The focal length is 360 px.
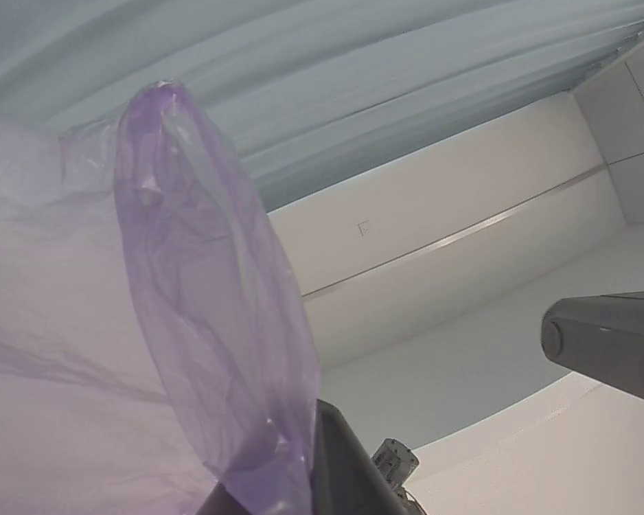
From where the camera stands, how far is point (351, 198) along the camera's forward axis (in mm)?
1941

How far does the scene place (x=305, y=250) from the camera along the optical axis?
78.08 inches

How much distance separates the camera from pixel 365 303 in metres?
2.046

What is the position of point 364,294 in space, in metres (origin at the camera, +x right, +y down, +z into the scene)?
(0.241, 0.214, 2.034)

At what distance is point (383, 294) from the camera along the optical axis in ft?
6.681

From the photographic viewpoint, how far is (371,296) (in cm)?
203.6

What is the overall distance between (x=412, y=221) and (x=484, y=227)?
0.437m

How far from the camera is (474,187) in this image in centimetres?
195.7

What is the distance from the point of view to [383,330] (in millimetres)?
2091

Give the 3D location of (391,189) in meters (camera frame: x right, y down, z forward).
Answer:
(0.390, -0.374, 1.942)

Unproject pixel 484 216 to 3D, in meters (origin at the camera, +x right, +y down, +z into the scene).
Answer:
(0.946, -0.225, 1.979)

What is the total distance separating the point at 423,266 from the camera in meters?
2.014

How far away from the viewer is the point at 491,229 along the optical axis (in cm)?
199.3
